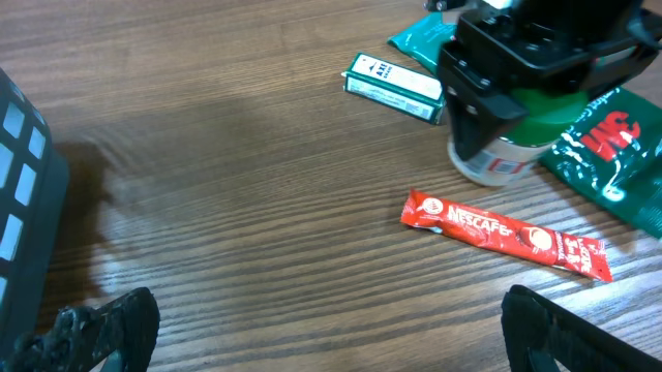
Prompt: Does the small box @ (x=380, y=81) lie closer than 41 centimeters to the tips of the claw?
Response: yep

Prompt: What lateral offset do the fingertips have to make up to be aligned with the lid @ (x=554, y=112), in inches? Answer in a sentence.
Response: Taken left-right from the claw, the lid @ (x=554, y=112) is located 5.2 inches to the right.

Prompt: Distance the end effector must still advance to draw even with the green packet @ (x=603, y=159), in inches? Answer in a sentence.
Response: Looking down the gripper's axis, the fingertips are behind the green packet @ (x=603, y=159) by 7.6 inches.

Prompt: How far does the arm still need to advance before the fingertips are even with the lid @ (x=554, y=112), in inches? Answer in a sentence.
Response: Along where the gripper points, the separation between its tips and the lid @ (x=554, y=112) is 5.0 inches.

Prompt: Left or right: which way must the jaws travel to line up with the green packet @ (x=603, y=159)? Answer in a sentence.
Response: To center on the green packet @ (x=603, y=159), the arm must translate right.

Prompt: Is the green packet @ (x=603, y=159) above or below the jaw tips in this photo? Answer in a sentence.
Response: The green packet @ (x=603, y=159) appears above the jaw tips in the photo.

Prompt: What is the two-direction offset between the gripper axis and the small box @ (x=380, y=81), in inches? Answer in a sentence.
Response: Move the gripper 1.7 inches to the right and 1.0 inches up.

